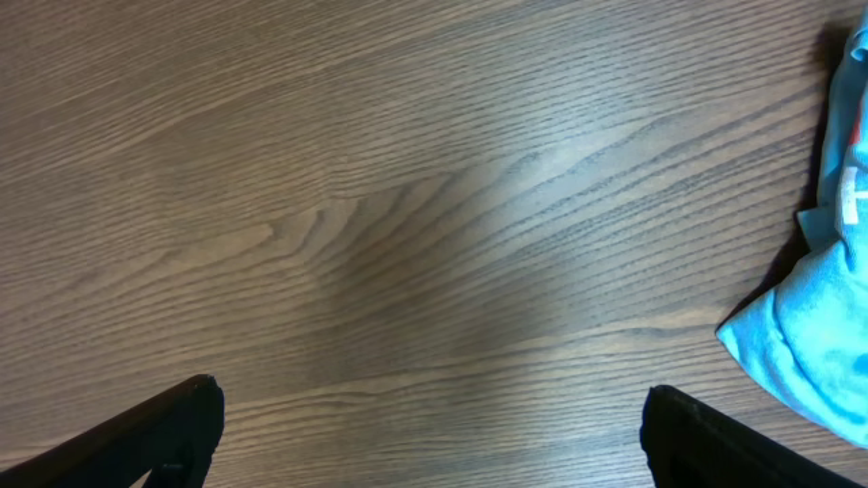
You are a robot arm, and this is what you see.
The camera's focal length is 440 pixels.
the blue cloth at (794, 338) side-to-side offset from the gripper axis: 0.210 m to the right
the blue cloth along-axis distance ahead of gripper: 0.134 m
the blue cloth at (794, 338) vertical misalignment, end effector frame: 0.088 m down
